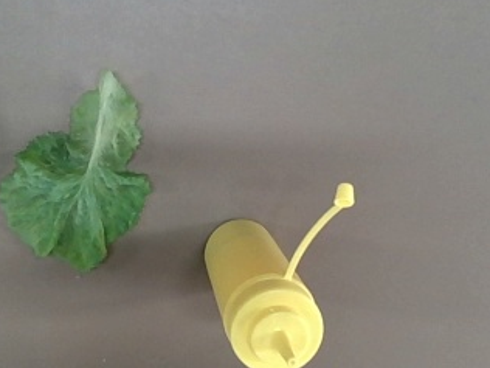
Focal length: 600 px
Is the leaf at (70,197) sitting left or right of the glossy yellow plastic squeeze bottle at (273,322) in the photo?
left

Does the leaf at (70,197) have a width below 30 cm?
yes

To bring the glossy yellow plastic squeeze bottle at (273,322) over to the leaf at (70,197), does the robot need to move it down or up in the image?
up

